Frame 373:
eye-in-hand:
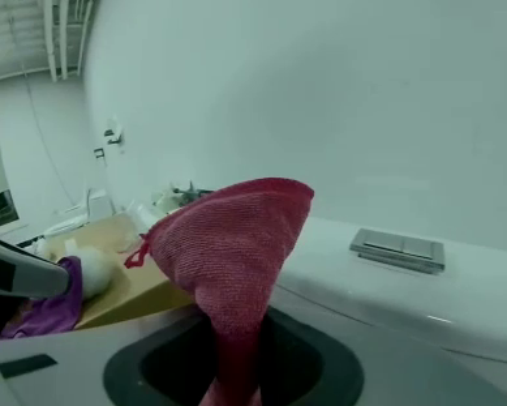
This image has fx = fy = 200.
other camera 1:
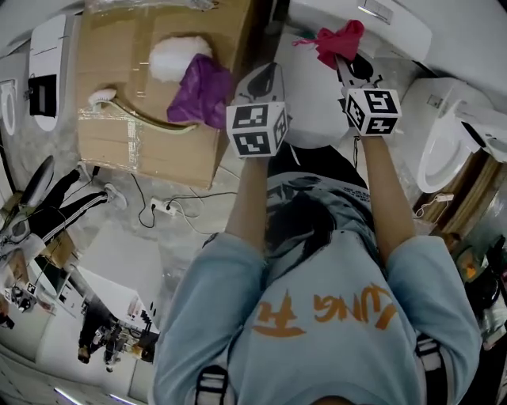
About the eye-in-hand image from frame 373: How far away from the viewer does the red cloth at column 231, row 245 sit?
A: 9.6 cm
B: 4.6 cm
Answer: A
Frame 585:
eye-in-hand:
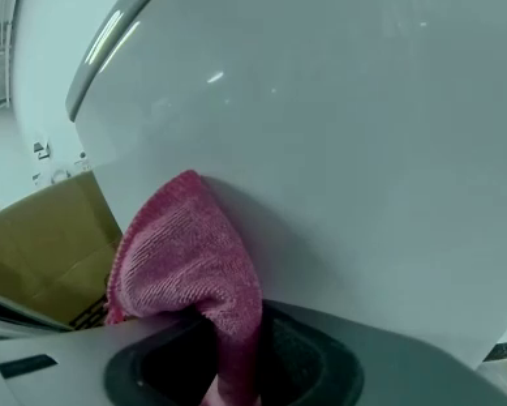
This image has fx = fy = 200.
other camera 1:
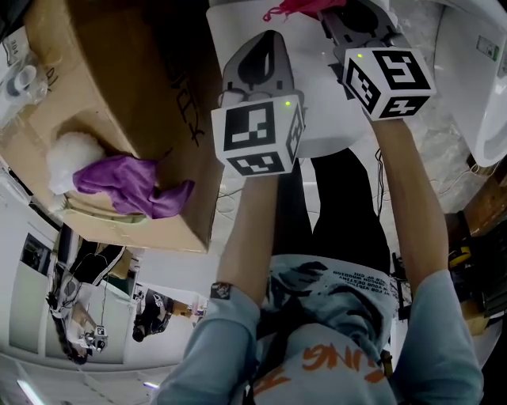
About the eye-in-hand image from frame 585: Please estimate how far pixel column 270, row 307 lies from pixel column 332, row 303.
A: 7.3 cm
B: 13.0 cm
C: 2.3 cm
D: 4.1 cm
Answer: D
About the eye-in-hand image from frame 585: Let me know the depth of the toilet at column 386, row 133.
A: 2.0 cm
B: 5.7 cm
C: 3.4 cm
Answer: B
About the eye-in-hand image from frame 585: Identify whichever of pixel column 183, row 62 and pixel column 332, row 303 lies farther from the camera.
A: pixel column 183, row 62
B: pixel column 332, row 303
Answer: B
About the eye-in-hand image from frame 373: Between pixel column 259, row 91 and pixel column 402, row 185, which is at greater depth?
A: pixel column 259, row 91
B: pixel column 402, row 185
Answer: A
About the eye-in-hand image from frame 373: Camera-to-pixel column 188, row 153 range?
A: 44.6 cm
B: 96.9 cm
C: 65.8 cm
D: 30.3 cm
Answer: C
